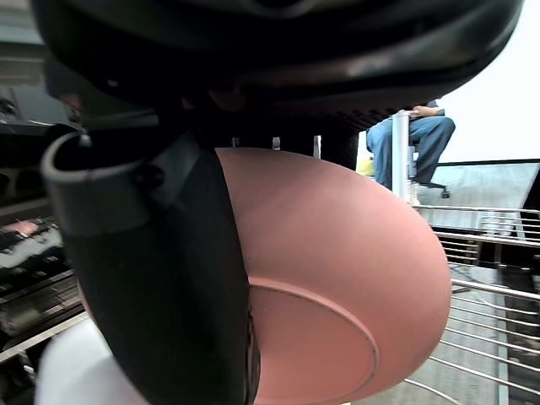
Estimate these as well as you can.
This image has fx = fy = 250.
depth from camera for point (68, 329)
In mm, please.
240 millimeters
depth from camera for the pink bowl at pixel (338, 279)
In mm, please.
75 millimeters
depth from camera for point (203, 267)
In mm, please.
53 millimeters
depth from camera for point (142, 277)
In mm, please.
48 millimeters
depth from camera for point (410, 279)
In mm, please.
83 millimeters
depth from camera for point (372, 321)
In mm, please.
81 millimeters
